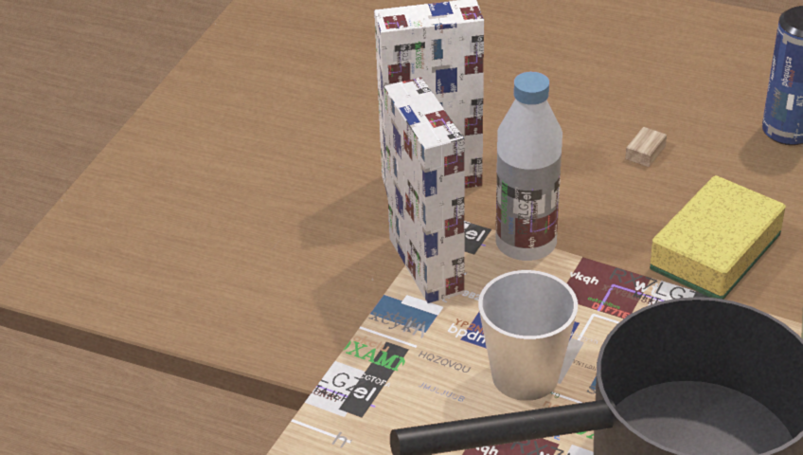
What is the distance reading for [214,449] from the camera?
239.5 cm

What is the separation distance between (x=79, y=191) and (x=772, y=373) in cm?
68.3

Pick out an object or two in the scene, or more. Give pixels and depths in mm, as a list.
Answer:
- cup [526, 316]: 1279 mm
- block [646, 146]: 1489 mm

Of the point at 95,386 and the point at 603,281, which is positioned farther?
the point at 95,386

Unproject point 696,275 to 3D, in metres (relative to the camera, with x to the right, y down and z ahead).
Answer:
(0.260, 0.042, 1.344)

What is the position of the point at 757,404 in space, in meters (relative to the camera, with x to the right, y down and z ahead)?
(0.291, 0.144, 1.247)

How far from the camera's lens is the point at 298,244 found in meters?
1.42

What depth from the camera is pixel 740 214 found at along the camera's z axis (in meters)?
1.38

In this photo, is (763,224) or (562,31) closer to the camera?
(763,224)

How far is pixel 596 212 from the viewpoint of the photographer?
56.72 inches

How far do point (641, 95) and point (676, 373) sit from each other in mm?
409

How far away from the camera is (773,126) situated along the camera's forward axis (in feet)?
4.93

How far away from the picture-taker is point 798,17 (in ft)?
4.72

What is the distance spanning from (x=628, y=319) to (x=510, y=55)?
0.52 m

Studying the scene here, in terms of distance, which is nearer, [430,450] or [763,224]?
[430,450]

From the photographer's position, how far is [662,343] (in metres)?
1.24

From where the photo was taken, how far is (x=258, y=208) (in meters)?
1.46

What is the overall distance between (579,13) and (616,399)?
58.9 centimetres
